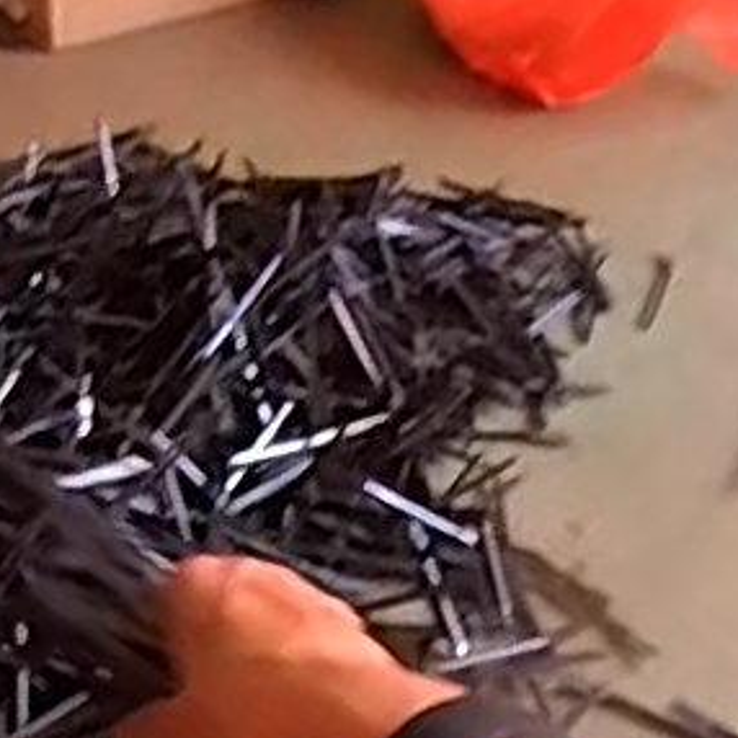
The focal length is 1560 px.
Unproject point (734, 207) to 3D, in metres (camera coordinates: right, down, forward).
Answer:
(0.249, -0.110, 1.059)

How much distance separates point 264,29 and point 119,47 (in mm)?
118

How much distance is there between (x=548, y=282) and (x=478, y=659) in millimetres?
321

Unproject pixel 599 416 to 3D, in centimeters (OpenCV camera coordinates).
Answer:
(13.3, 2.7, 88.8)

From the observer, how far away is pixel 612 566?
2.576 ft

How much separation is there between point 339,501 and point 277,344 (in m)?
0.11

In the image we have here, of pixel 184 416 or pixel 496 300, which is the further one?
pixel 496 300

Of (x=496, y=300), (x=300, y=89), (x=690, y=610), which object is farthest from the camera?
(x=300, y=89)

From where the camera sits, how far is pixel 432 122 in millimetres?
1164

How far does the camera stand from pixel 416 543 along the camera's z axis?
2.477 ft

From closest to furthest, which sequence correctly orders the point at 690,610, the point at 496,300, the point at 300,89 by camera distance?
the point at 690,610 → the point at 496,300 → the point at 300,89

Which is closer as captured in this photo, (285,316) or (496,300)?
(285,316)

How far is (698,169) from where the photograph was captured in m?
1.10

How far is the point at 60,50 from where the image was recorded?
3.895ft

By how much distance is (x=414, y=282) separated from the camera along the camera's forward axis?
90.6cm

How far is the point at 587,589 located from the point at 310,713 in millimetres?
389

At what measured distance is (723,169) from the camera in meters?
1.10

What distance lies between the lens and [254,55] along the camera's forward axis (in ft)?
4.01

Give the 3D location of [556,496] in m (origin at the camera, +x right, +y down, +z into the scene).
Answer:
(0.100, 0.068, 0.825)

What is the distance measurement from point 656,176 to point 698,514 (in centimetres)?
34.5

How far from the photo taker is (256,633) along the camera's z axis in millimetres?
426

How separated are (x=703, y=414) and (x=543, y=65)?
1.199 ft
